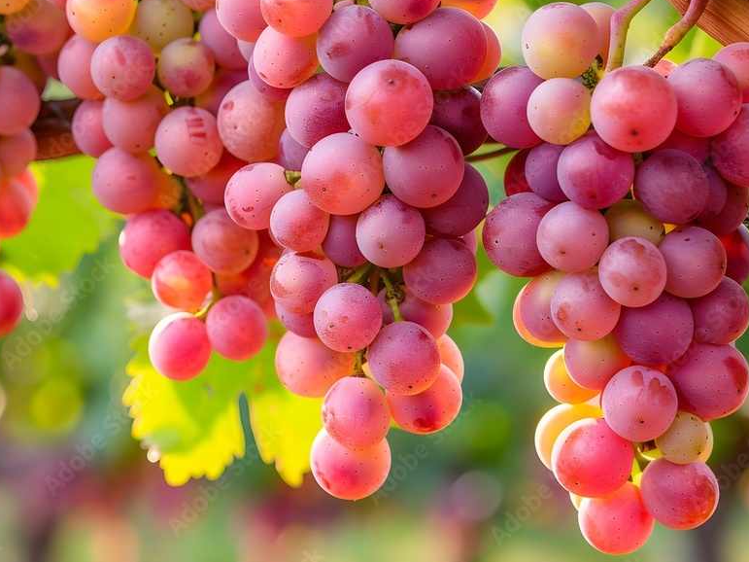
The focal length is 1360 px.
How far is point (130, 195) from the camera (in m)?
0.382
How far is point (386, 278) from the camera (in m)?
0.333
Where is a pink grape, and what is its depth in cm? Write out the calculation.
Pixel: (444, 48)
Endpoints: (396, 41), (487, 52)
Span in the image = √((487 - 396)² + (52 - 41)²) = 92 px
Real span ≈ 2.1 cm
Depth = focal length × real span / span in the image = 1360 × 2.1 / 92 = 31.0 cm
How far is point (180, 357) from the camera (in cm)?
38.2
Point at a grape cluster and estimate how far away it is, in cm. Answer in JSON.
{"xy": [366, 176], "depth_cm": 31.0}
